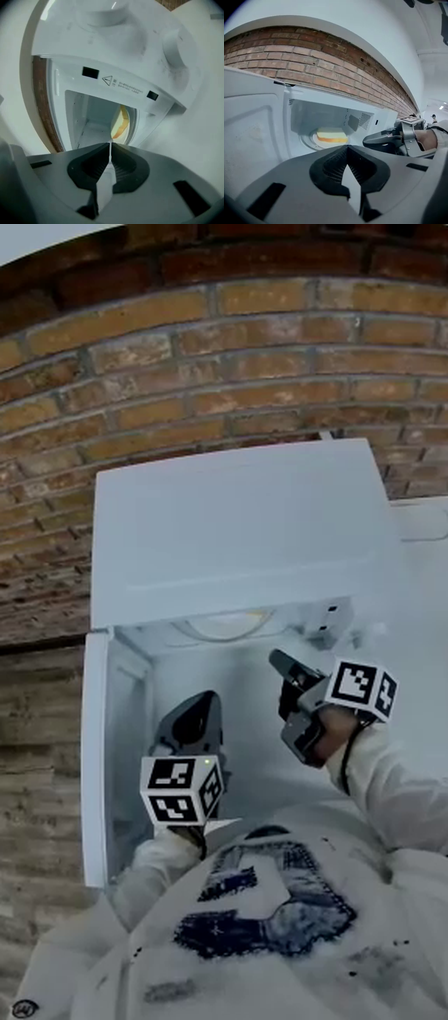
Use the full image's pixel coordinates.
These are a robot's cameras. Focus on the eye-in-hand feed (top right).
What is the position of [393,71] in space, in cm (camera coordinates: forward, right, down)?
(46.8, 57.2, -43.1)

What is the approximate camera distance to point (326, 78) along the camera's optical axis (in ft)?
1.391

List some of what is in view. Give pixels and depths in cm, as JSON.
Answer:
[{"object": "yellow-and-white slice", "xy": [332, 136], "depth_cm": 28.4}, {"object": "round plate", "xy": [308, 140], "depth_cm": 27.0}]

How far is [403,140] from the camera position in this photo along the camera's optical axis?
0.316ft

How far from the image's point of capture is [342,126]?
48.8 cm

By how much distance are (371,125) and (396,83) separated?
911 millimetres

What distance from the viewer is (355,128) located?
342 millimetres

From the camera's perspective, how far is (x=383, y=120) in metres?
0.227

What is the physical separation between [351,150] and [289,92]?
170 millimetres

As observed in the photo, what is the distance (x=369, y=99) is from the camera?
0.572 metres

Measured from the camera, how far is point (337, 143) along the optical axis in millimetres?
278

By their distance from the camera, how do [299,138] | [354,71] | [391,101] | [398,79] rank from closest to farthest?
[299,138]
[354,71]
[398,79]
[391,101]

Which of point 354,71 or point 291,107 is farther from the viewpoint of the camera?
point 354,71

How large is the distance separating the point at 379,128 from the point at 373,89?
1.530 feet

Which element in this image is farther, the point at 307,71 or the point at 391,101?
the point at 391,101

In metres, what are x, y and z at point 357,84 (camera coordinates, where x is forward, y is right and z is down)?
(0.499, 0.172, -0.230)

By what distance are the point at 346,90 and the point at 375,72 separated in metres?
0.367

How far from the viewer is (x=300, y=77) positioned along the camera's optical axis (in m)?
0.377
